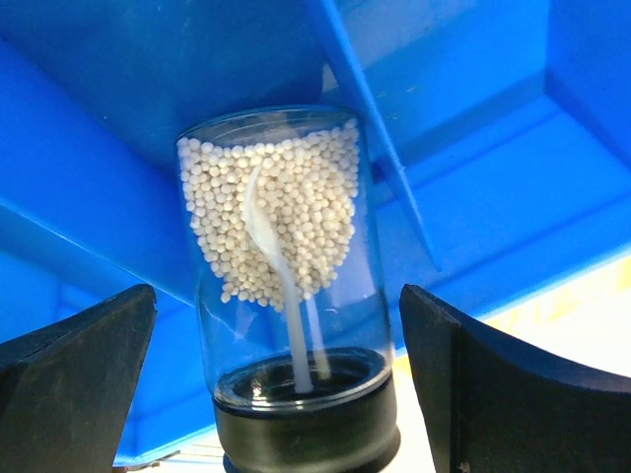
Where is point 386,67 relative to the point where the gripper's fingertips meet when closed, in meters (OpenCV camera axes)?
(0.041, -0.083, 0.013)

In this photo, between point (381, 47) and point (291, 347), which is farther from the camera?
point (381, 47)

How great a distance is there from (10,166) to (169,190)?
7.5 cm

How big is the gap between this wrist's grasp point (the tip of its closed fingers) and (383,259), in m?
0.059

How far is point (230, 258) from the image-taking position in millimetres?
135

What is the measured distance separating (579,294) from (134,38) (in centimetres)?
48.5

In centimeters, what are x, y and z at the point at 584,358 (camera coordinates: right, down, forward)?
(33.6, 15.2, 54.5)

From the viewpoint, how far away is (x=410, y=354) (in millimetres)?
132

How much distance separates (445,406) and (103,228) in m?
0.104

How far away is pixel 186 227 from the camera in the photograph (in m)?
0.138

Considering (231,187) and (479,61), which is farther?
(479,61)

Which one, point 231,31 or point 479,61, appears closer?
point 231,31

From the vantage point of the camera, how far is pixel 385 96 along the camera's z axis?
0.173 meters

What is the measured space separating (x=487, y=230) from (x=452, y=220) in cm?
1.5

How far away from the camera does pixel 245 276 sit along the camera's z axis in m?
0.134

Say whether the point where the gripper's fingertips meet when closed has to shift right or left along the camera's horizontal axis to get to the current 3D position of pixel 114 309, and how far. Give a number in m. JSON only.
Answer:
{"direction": "left", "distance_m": 0.039}

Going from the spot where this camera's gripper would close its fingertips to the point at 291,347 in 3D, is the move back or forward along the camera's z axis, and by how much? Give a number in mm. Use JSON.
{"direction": "back", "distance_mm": 20}

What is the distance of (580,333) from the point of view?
55.8 cm

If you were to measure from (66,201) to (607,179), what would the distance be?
18.7 cm

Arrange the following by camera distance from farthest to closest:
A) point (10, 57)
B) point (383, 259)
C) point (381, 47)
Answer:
point (383, 259) > point (381, 47) > point (10, 57)

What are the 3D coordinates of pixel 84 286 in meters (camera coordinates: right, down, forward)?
(-0.118, 0.025, 0.209)

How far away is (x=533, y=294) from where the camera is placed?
0.534 feet

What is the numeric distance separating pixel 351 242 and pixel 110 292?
0.147 metres

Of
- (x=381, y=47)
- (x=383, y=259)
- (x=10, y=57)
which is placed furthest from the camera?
(x=383, y=259)

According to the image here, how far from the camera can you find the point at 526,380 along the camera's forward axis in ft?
0.223

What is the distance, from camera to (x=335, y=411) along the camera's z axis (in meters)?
0.120

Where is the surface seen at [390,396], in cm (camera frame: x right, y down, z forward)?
(2.4, 5.0, 13.5)
